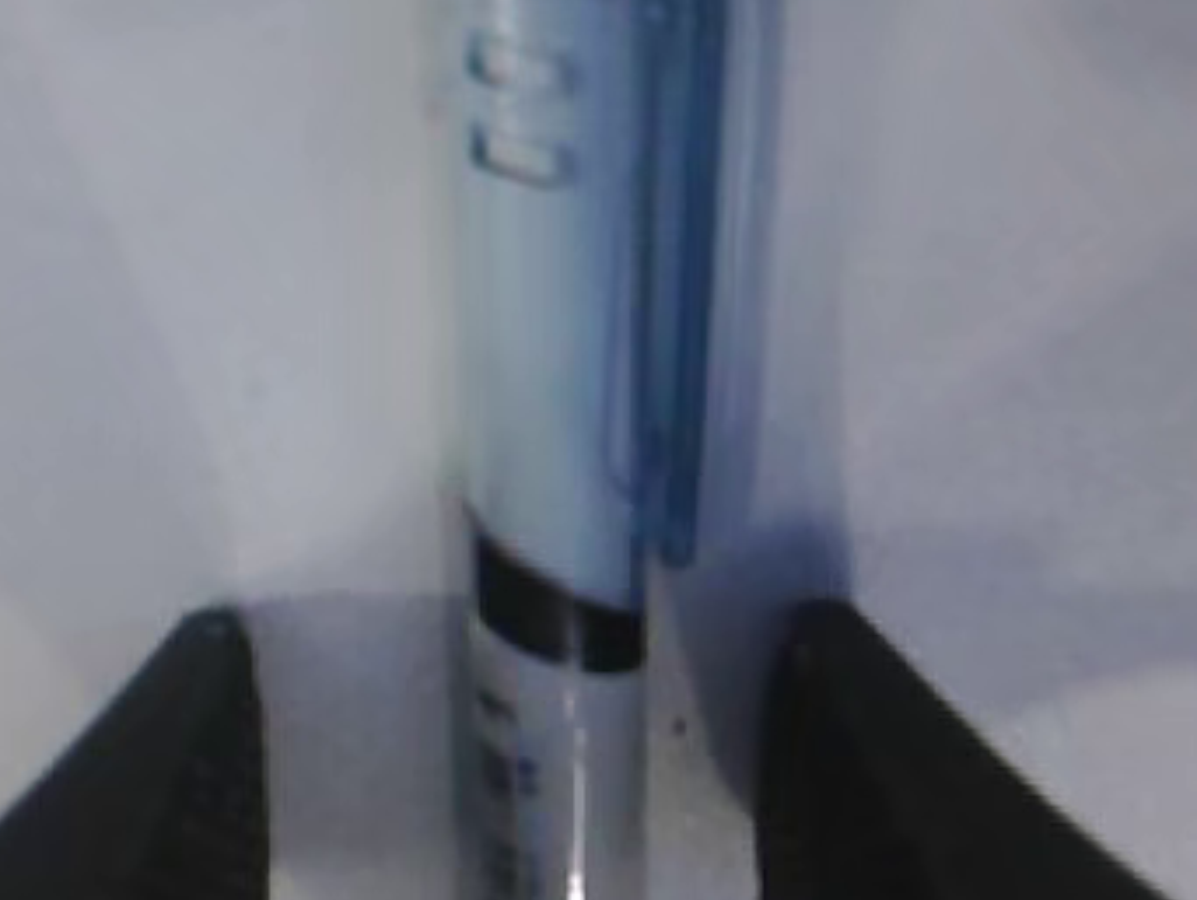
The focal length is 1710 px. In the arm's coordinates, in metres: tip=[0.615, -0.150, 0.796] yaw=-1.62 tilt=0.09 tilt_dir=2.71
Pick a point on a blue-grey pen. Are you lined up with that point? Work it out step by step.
Blue-grey pen: pixel (582, 5)
Going straight down, the gripper lands at: (509, 658)
Gap right in the picture ≈ 0.004 m
Gap up in the picture ≈ 0.048 m
Picture right, in the arm's axes = (cos(yaw), sin(yaw)) = (cos(-1.62), sin(-1.62)) = (-0.049, -0.999)
Picture up, in the arm's axes = (-sin(yaw), cos(yaw)) = (0.999, -0.049)
Move = gap right * picture right + gap up * picture up = 0.004 * (-0.049, -0.999) + 0.048 * (0.999, -0.049) = (0.048, -0.006) m
Target = tip + move = (0.615, -0.150) + (0.048, -0.006) = (0.663, -0.156) m
Distance to move = sqrt(0.048^2 + (-0.006)^2) = 0.048 m
Lined up (within 0.02 m)? 0.048 >= 0.02, so no
